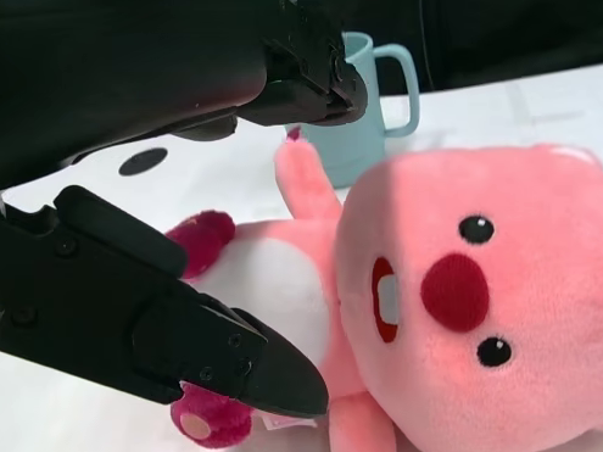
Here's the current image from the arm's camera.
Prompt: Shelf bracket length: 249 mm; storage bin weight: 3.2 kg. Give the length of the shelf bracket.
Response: 249 mm

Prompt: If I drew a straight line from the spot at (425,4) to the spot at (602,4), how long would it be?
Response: 24.1cm.

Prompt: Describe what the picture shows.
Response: A black gripper is open beside a pink stuffed animal lying on a white surface, with a light blue mug behind it.

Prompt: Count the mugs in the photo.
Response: There is one mug.

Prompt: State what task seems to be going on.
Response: The gripper seems to be reaching to grasp the pink plush toy.

